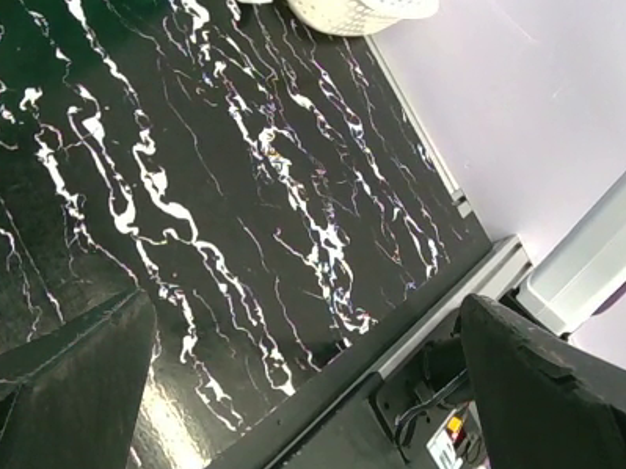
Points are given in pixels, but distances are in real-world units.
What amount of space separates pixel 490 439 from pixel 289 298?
40.8cm

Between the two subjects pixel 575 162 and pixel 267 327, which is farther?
pixel 575 162

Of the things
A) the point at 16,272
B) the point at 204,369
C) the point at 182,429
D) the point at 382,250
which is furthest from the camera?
the point at 382,250

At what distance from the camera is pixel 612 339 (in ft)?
2.723

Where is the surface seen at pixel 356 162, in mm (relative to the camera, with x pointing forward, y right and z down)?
(665, 48, -79)

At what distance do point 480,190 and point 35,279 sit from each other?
2.095 ft

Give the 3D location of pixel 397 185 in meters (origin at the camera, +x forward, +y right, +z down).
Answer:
(0.701, 0.097, -0.056)

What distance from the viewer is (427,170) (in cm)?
76.0

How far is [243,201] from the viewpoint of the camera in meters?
0.534

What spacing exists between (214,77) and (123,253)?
20.8 centimetres

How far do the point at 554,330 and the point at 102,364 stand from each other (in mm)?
449

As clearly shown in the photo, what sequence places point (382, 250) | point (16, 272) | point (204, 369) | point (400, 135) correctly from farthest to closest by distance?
point (400, 135)
point (382, 250)
point (204, 369)
point (16, 272)

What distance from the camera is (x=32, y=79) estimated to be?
0.438 meters

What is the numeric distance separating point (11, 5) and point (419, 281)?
18.09 inches

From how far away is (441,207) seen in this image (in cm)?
75.1

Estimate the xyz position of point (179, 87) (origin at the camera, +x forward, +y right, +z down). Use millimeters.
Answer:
(532, -116, -129)

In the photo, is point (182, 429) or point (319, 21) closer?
point (182, 429)

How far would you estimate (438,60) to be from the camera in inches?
32.96

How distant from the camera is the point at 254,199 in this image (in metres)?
0.542

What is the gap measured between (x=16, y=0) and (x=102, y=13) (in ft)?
0.230

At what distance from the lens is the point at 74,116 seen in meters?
0.450

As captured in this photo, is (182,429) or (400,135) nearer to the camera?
(182,429)

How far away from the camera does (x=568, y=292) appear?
1.573 feet
